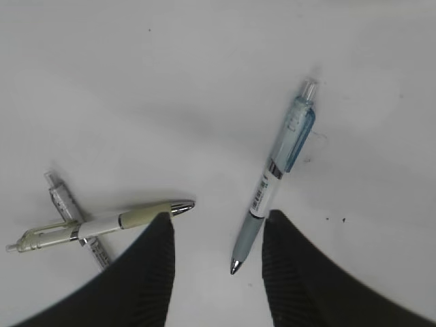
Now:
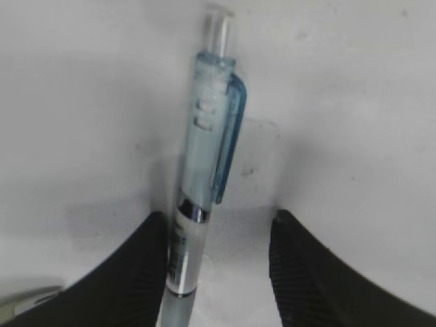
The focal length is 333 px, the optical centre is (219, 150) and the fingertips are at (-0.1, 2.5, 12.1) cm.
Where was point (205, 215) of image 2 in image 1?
[280, 175]
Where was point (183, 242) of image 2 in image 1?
[266, 186]
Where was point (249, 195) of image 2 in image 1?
[304, 171]
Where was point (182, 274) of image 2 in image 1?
[260, 204]
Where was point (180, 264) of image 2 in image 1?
[261, 198]
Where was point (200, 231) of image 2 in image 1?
[276, 182]
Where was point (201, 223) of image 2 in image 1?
[277, 179]
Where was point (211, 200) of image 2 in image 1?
[285, 169]
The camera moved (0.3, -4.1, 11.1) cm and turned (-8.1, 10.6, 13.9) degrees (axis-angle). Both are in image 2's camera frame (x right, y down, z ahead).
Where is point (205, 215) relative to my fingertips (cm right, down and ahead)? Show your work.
Same point in image 1: (280, 175)
Lens distortion: small
Without the rotation = (280, 175) rotated by (8.1, -10.6, -13.9) degrees = (217, 120)
Disparity in y = 120 - 215 = -95 px
Pixels from centre = 120 - 150 = -30 px
Depth = (focal length * move down - pixels from centre * move ahead) / disparity = (333 * (-4.1) - (-30) * 11.1) / (-95) = (-1365.3 - (-333)) / (-95) = -1032.3 / (-95) = 10.9 cm
Right of the camera = (x - centre x) * depth / focal length = (205 - 219) * 10.9 / 333 = -0.5 cm
Down from the camera = (y - centre y) * depth / focal length = (215 - 150) * 10.9 / 333 = 2.1 cm
From the fingertips = (right, down, depth) - fingertips = (-0.5, 2.1, 10.9) - (-0.1, 2.5, 12.1) = (-0.4, -0.4, -1.2) cm
Between the fingers? yes
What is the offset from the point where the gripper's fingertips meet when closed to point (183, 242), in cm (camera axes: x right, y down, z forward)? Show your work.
Same point in image 1: (266, 186)
Lens distortion: small
Without the rotation = (266, 186) rotated by (8.1, -10.6, -13.9) degrees = (206, 134)
Disparity in y = 134 - 242 = -108 px
Pixels from centre = 134 - 150 = -16 px
Depth = (focal length * move down - pixels from centre * move ahead) / disparity = (333 * (-4.1) - (-16) * 11.1) / (-108) = (-1365.3 - (-177.6)) / (-108) = -1187.7 / (-108) = 11.0 cm
Right of the camera = (x - centre x) * depth / focal length = (183 - 219) * 11.0 / 333 = -1.2 cm
Down from the camera = (y - centre y) * depth / focal length = (242 - 150) * 11.0 / 333 = 3.0 cm
From the fingertips = (right, down, depth) - fingertips = (-1.2, 3.0, 11.0) - (-0.1, 2.5, 12.1) = (-1.1, 0.5, -1.1) cm
Between the fingers? yes
